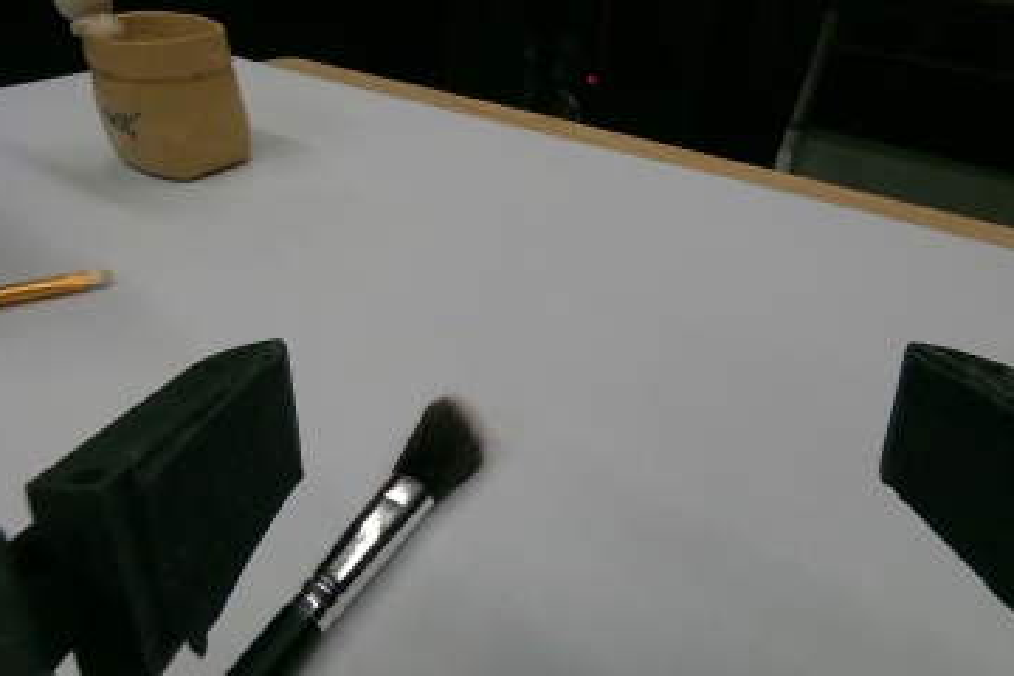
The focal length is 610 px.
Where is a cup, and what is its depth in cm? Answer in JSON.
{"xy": [164, 77], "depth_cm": 32.6}
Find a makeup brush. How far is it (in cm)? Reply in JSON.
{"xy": [437, 463], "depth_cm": 18.2}
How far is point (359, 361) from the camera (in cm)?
23.7
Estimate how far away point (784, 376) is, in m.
0.244
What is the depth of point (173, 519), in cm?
6.2
